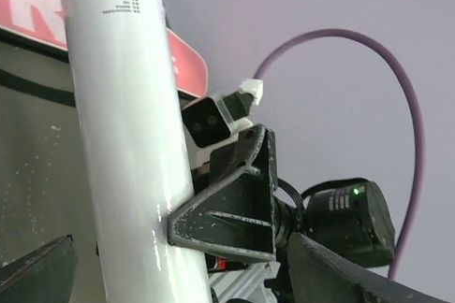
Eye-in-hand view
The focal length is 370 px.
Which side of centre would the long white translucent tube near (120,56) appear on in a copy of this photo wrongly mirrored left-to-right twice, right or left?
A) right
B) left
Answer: B
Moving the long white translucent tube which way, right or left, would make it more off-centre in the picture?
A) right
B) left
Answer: B
